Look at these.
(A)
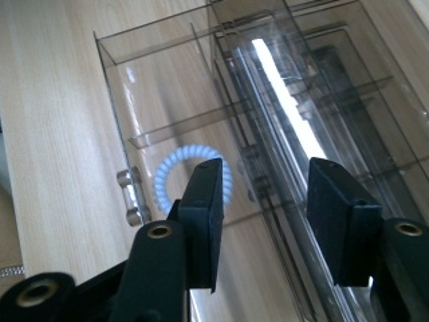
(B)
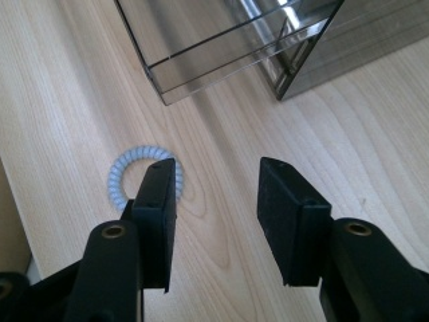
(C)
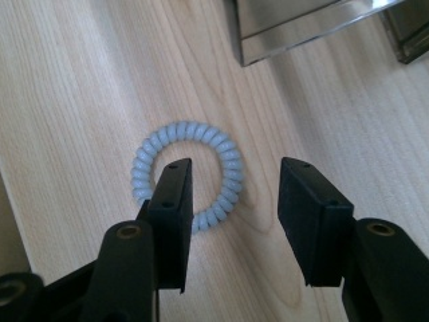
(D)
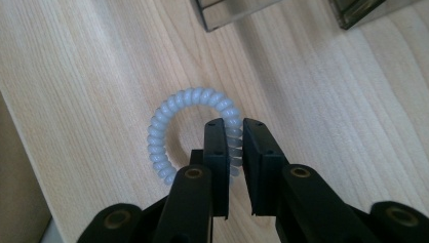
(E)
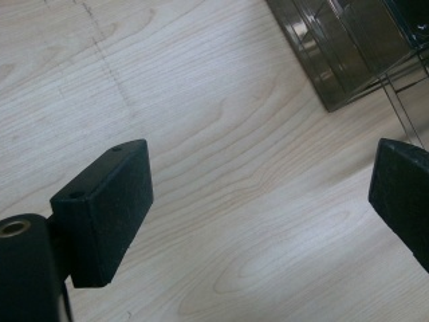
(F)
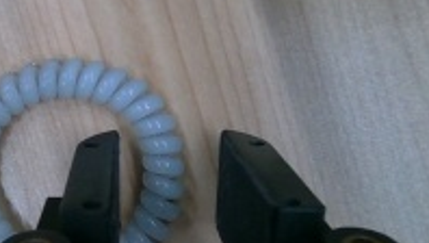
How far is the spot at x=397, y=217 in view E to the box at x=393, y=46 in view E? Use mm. The distance is about 122 mm.
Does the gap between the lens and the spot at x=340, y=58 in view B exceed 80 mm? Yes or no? yes
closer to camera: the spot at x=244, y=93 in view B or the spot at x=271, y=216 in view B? Looks like the spot at x=271, y=216 in view B.
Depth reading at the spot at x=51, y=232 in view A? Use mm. It's 261 mm away.
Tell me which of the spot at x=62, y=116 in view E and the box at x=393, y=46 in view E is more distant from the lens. Farther: the spot at x=62, y=116 in view E
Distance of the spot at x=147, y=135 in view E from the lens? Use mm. Around 238 mm.
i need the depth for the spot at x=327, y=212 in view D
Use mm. That's 54 mm.
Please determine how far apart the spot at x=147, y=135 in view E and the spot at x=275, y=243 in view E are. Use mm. About 134 mm apart.
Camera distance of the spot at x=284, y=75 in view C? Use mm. 140 mm or so.
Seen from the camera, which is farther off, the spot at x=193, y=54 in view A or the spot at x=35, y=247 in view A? The spot at x=193, y=54 in view A, I'd say.
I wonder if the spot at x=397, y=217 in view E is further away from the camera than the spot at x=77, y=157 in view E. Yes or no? no
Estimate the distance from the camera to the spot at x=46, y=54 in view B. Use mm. Looks like 220 mm.
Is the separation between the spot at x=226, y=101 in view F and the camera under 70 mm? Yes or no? no
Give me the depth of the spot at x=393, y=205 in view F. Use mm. Close to 119 mm.
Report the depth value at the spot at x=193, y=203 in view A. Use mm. The camera is 76 mm from the spot at x=193, y=203 in view A.
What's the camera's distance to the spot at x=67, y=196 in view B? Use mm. Close to 199 mm.
